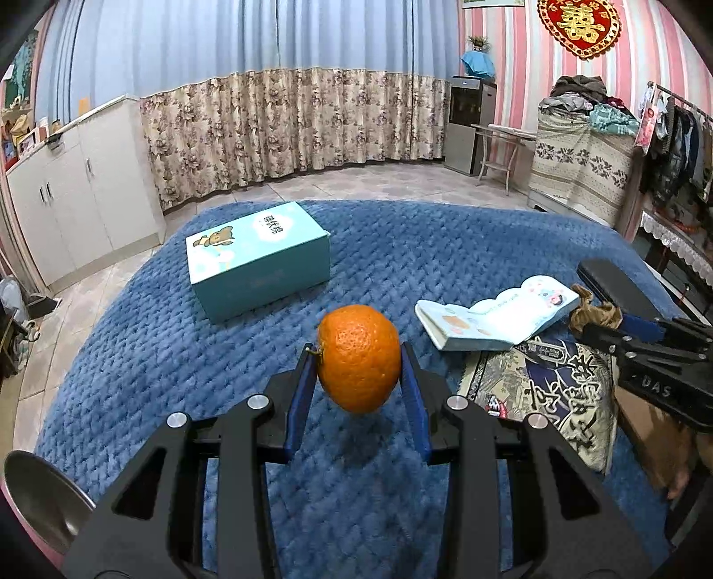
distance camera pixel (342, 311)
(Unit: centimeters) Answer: Around 11.5 cm
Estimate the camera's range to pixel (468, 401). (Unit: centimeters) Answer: Around 7.4 cm
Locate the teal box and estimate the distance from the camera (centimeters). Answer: (258, 256), 18.4 cm
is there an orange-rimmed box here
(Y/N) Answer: N
